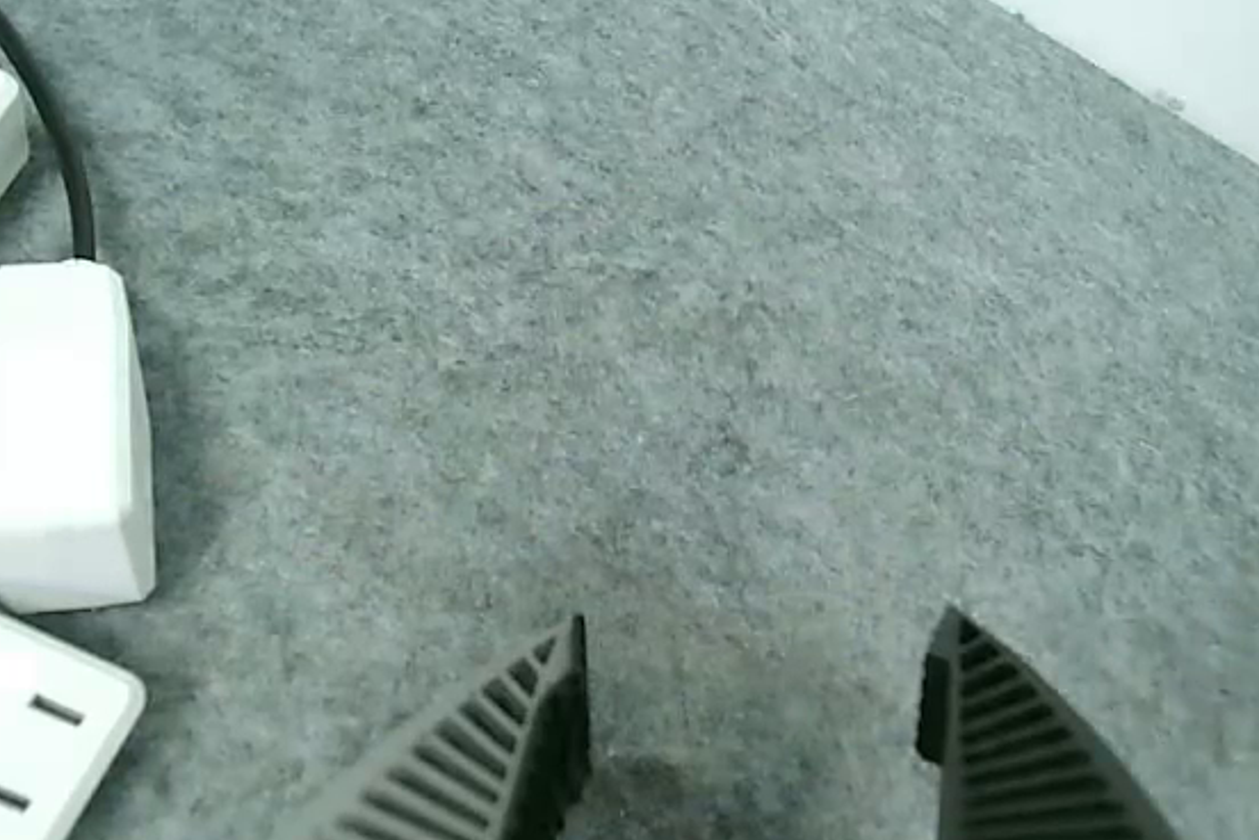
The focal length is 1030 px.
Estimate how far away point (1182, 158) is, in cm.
42.2
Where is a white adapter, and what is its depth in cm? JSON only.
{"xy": [58, 425], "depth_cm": 14.7}
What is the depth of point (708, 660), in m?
0.209
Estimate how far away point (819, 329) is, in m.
0.273
